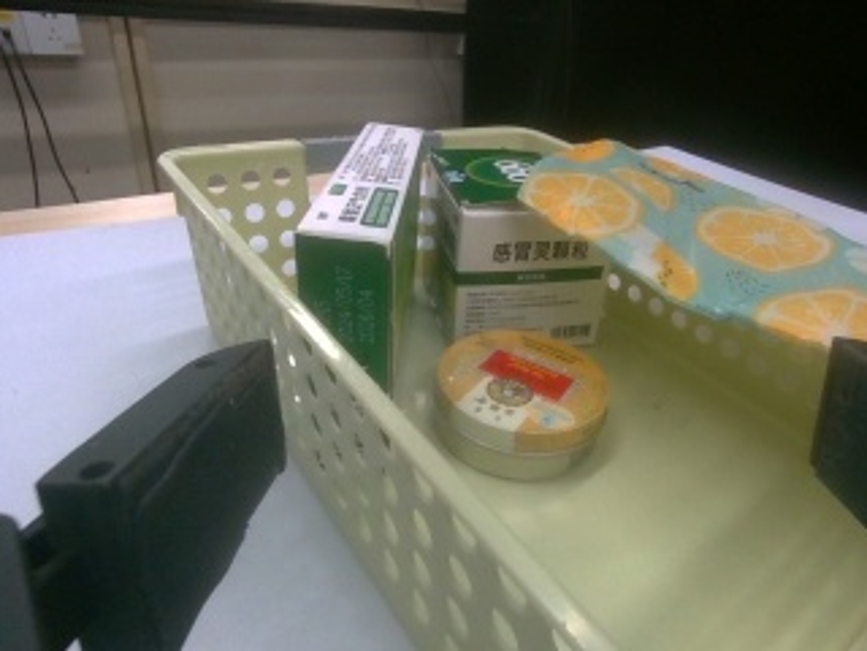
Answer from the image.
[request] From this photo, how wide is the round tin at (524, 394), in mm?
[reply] Looks like 64 mm.
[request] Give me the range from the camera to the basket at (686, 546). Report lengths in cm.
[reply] 20.5 cm, roughly.
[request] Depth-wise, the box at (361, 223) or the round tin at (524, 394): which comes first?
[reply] The nearer one is the box.
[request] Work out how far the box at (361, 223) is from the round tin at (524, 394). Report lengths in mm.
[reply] I'd say 92 mm.
